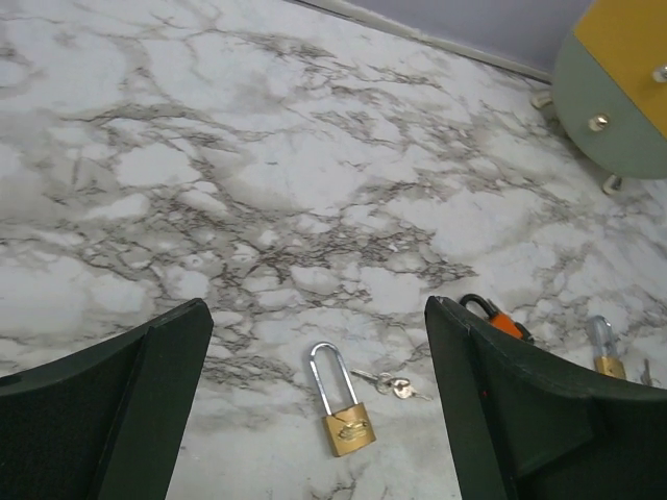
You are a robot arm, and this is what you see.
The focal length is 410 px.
> Find the distance between the spot at pixel (559, 211) and the brass padlock at (343, 410). Report lengths in mm.
About 372mm
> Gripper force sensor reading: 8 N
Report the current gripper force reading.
The gripper force sensor reads 8 N.
> Check: the marble table at (260, 176) nearer than 500mm to camera? (Y/N)
Y
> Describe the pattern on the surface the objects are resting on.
White with grey-brown marble veining
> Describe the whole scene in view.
A long-shackled brass padlock lies on a white marble-patterned surface beside a small set of keys, between two dark gripper fingers. To the right are an orange padlock with a black shackle, partly hidden by a finger, and another brass-coloured lock. A rounded grey-green and yellow object stands in the top right corner.
> The spot at pixel (464, 392) is it farther from camera than the brass padlock at (343, 410)? (Y/N)
N
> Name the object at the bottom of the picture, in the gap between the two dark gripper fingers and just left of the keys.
A brass padlock
